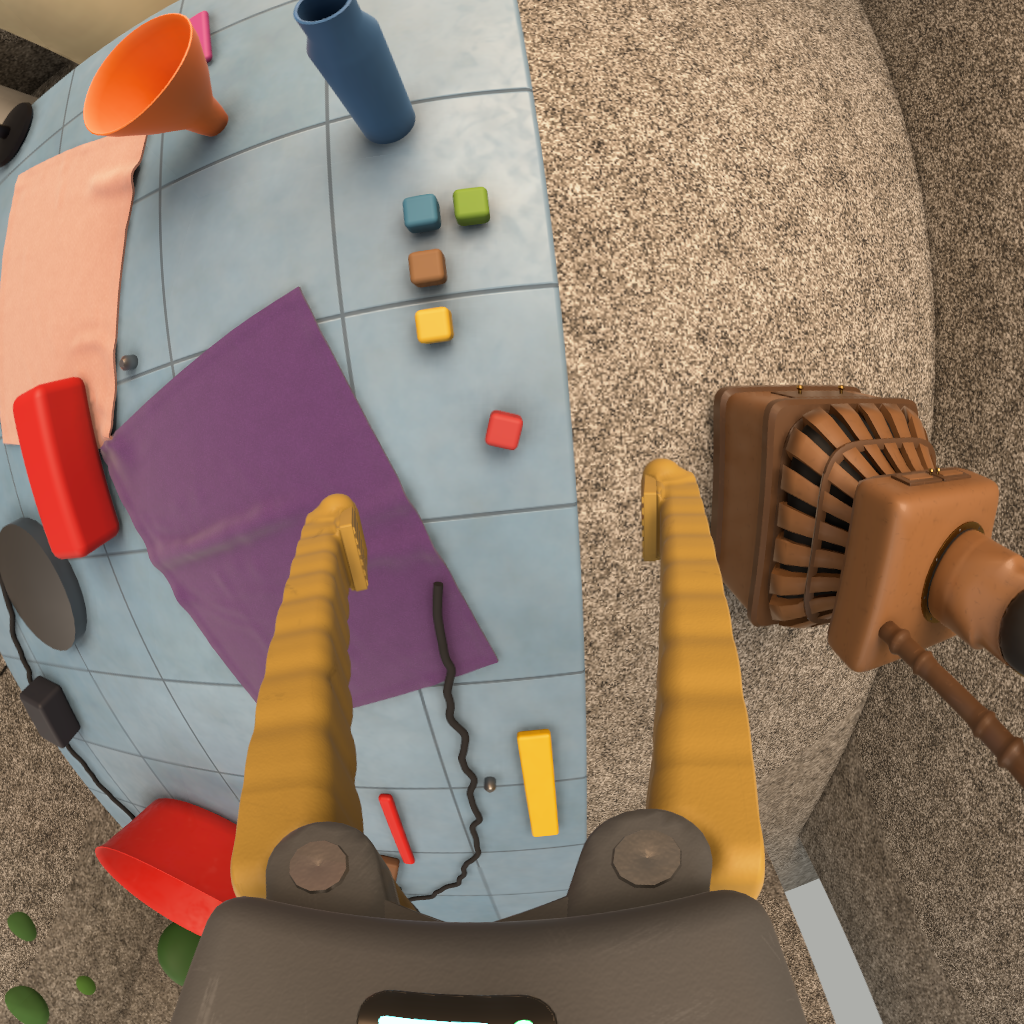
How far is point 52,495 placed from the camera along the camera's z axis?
0.390 metres

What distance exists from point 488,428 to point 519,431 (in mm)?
31

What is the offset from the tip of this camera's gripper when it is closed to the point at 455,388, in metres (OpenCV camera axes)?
(-0.053, -0.129, 0.238)

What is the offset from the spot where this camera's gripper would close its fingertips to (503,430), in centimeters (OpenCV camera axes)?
(-0.3, -8.1, 22.0)

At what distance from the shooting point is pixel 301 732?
8.0 centimetres

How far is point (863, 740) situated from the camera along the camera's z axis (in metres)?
1.616

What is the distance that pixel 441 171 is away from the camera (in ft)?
1.282

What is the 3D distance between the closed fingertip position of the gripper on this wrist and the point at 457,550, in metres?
0.309

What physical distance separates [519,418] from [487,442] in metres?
0.040

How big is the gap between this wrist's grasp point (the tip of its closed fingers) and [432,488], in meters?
0.288

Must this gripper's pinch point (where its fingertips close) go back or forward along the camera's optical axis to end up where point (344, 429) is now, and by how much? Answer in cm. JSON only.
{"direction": "forward", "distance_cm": 24.5}

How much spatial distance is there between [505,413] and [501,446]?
0.114 ft

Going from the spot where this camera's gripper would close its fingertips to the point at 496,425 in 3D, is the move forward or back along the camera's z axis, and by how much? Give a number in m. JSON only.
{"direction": "forward", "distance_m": 0.219}

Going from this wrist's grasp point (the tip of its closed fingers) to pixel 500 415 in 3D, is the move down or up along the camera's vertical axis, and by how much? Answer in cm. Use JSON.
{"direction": "up", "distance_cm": 9.5}

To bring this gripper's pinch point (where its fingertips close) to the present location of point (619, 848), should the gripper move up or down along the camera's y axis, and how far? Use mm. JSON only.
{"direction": "down", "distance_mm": 44}

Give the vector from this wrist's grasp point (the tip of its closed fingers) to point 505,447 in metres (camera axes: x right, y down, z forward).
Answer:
(-0.001, -0.065, 0.228)

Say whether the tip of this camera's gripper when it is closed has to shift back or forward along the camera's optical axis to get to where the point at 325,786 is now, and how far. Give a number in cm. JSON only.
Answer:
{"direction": "back", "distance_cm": 16.4}

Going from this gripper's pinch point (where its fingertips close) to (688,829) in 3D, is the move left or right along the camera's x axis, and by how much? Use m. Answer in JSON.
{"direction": "right", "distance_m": 0.030}

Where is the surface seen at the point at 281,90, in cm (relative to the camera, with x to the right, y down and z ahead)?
(-27.1, -49.5, 33.6)

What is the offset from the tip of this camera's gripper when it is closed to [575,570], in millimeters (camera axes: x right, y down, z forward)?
(81, 69, 312)
